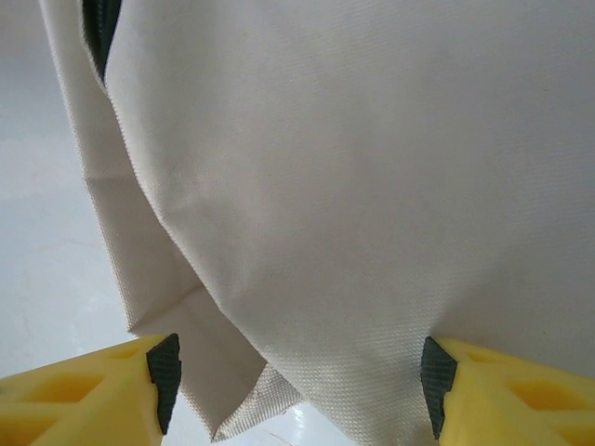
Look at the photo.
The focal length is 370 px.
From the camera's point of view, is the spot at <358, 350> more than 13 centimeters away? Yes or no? no
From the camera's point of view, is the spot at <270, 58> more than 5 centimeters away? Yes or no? yes
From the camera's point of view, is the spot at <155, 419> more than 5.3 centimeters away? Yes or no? yes
